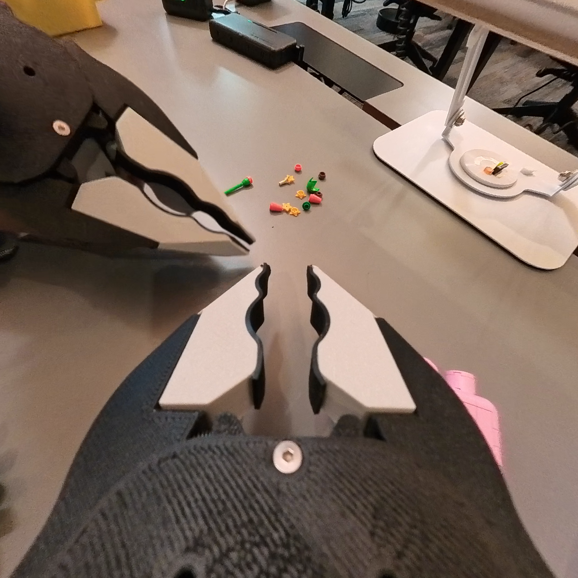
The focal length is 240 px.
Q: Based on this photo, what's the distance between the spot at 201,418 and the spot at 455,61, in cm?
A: Roughly 316 cm
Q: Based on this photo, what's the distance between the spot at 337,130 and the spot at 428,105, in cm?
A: Roughly 16 cm
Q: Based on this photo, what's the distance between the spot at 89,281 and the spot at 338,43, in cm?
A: Roughly 54 cm
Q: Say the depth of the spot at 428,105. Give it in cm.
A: Roughly 35 cm
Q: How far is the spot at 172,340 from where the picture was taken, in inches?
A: Roughly 3 in
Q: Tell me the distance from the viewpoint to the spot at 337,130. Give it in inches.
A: Roughly 12 in
